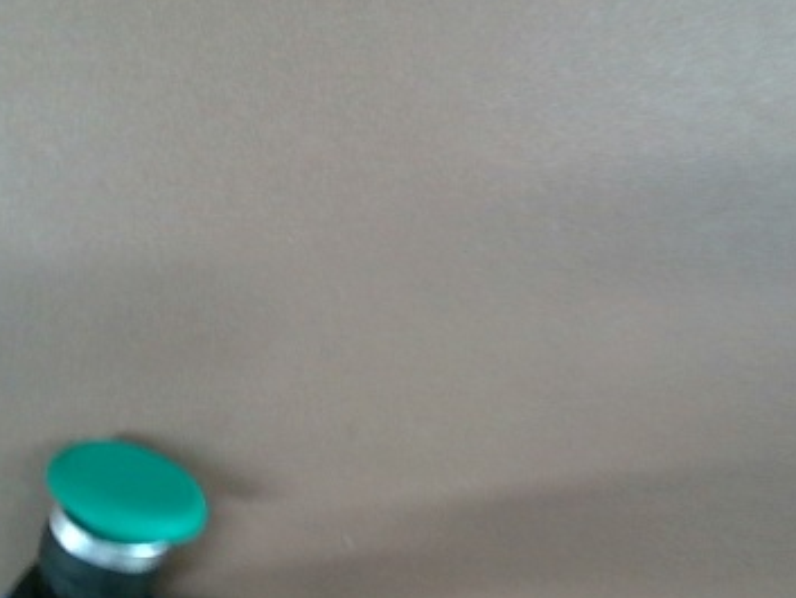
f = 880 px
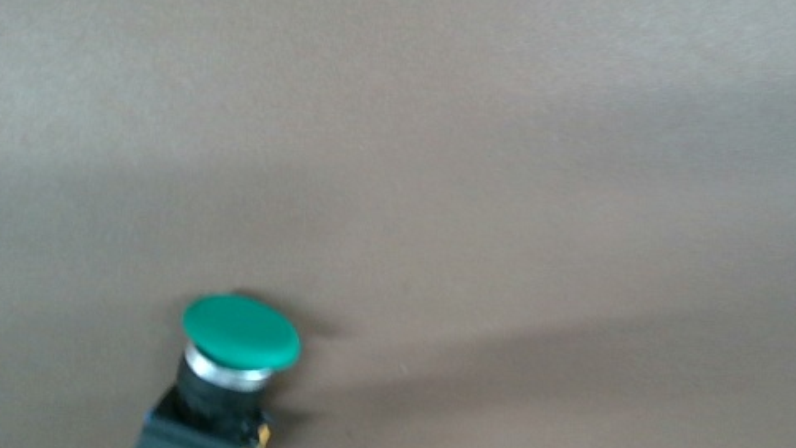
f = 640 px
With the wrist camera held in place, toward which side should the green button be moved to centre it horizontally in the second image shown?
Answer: Right
